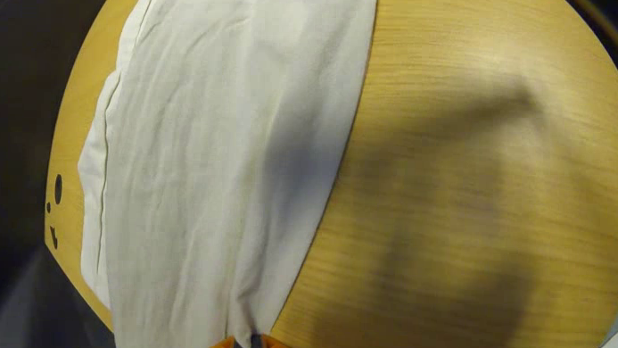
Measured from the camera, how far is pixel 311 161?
0.121 metres

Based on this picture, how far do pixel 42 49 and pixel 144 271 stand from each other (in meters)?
0.569

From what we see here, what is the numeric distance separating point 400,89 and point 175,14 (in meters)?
0.192

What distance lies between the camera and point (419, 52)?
0.108 metres

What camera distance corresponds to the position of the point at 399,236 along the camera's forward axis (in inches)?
4.03

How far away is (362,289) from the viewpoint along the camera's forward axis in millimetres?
105

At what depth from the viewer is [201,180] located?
15.0 centimetres

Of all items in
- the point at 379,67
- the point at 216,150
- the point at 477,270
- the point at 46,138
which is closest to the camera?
the point at 477,270

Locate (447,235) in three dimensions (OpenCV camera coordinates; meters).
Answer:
(0.052, 0.023, 0.095)

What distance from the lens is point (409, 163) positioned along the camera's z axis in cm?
10.5

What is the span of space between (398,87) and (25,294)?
673 mm

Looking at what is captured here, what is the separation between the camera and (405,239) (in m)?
0.101

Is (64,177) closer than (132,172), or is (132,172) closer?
(132,172)

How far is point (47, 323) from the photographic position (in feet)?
0.958

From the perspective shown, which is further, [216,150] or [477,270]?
[216,150]

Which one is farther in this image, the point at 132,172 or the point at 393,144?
the point at 132,172

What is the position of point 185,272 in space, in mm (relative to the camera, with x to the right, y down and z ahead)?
(-72, 65, 146)

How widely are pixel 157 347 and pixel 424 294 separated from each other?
0.181 m

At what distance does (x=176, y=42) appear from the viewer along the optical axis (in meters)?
0.177

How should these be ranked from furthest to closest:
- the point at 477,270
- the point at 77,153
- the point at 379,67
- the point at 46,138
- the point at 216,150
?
the point at 46,138, the point at 77,153, the point at 216,150, the point at 379,67, the point at 477,270

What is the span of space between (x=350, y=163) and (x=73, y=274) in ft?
1.328

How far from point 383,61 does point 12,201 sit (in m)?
0.633

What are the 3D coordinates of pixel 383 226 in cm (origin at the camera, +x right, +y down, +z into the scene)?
(2.9, 2.2, 10.6)
